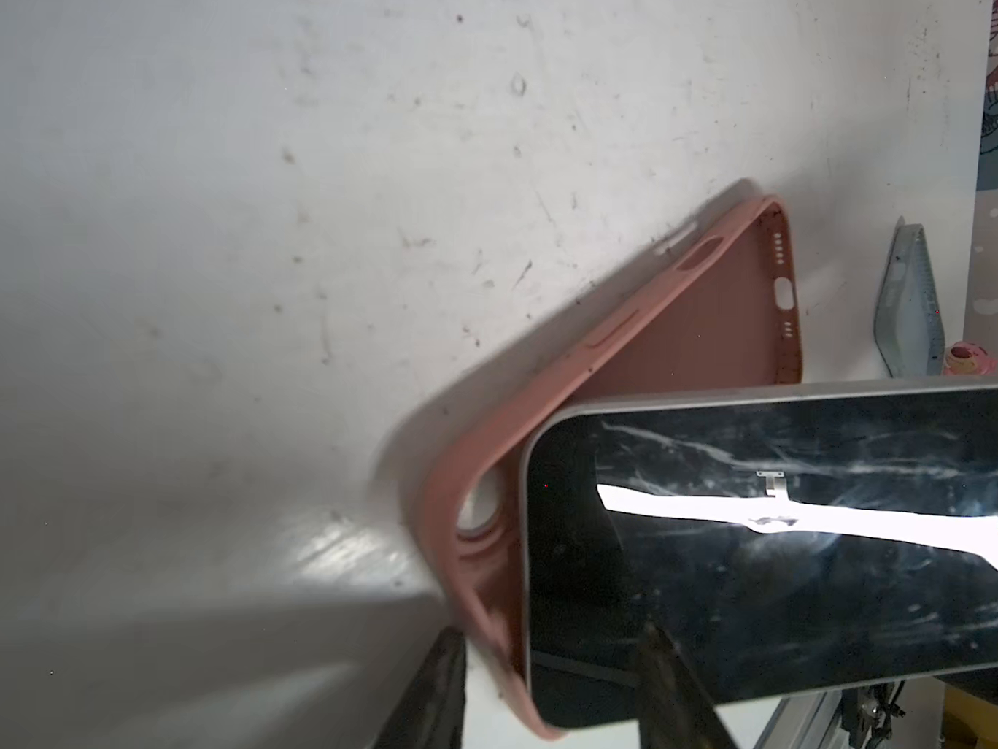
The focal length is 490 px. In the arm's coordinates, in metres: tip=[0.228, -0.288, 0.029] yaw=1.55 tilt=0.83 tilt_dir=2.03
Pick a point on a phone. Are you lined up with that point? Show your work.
Phone: at (800, 550)
Where the gripper would land if it went straight down: (519, 635)
Error right in the picture ~ 0.053 m
Error up in the picture ~ 0.011 m
Picture right, in the arm's axes = (cos(yaw), sin(yaw)) = (cos(1.55), sin(1.55)) = (0.021, 1.000)
Picture up, in the arm's axes = (-sin(yaw), cos(yaw)) = (-1.000, 0.021)
Move = error right * picture right + error up * picture up = 0.053 * (0.021, 1.000) + 0.011 * (-1.000, 0.021) = (-0.010, 0.053) m
Target = tip + move = (0.228, -0.288) + (-0.010, 0.053) = (0.218, -0.235) m
Distance to move = sqrt((-0.010)**2 + 0.053**2) = 0.054 m
Lined up (within 0.02 m)? 0.054 >= 0.02, so no
